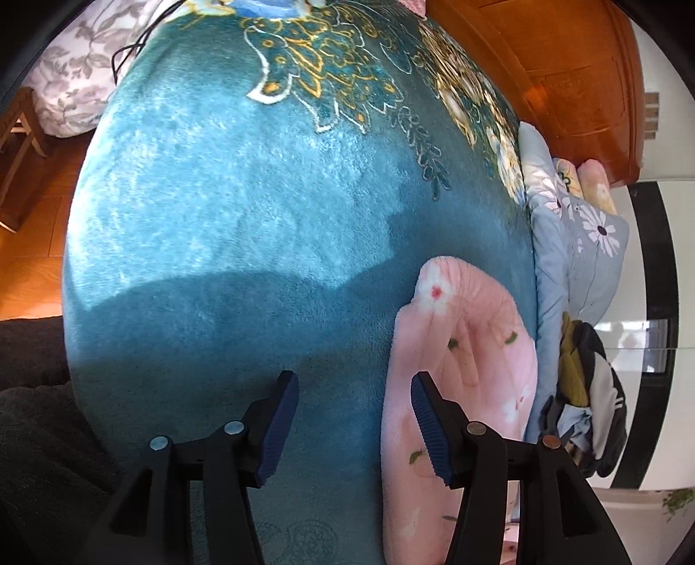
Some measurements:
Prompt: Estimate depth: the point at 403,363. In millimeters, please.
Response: Somewhere near 159 mm.

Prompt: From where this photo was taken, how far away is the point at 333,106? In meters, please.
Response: About 0.144 m.

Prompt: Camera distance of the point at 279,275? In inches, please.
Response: Roughly 4.9 in.

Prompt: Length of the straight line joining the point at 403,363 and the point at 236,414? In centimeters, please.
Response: 10.0 cm

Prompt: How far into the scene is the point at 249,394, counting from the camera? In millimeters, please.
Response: It's roughly 114 mm from the lens.

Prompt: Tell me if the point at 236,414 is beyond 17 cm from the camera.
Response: nope

